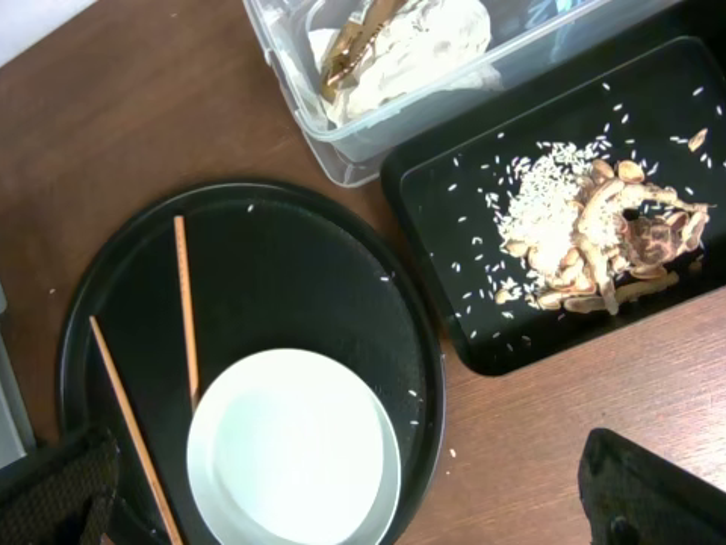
Would pixel (x=605, y=298) be more than 20 centimetres from the camera in this shot? -> Yes.
From this vantage point, how far off is pixel (x=527, y=144)? Round it. Don't use digits. -> Forty centimetres.
how far pixel (x=605, y=298) from pixel (x=527, y=144)
Round it. Don't use digits. -> Thirteen centimetres.
In this image, is pixel (x=165, y=356) over 20 centimetres away from the camera? -> Yes.
